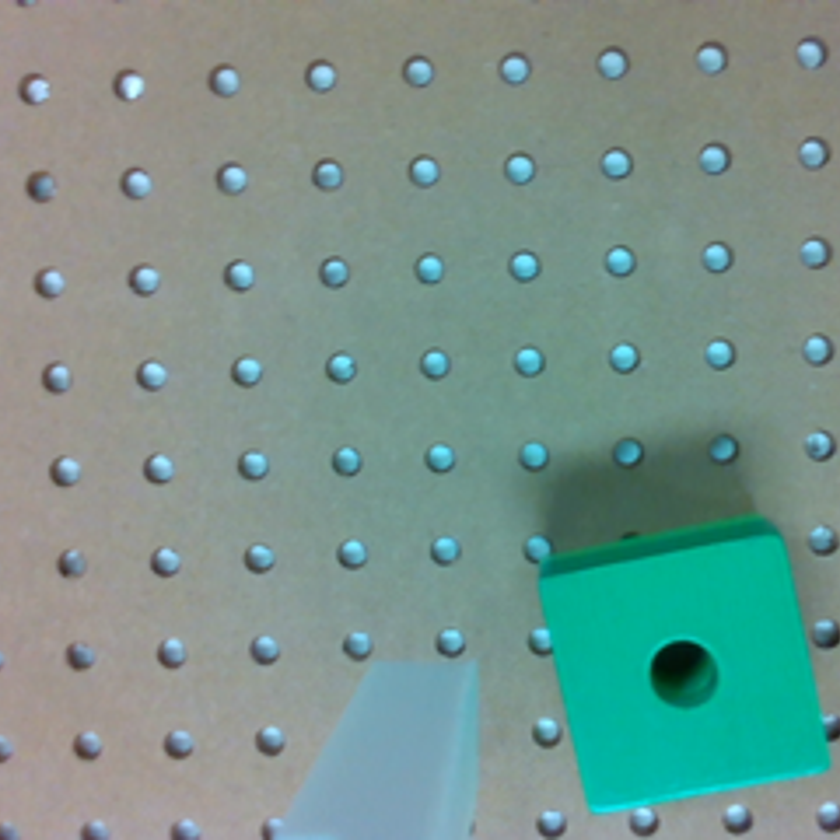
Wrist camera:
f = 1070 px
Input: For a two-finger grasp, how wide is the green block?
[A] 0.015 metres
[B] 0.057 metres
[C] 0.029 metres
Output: [B]
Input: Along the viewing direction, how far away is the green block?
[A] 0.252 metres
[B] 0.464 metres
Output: [A]
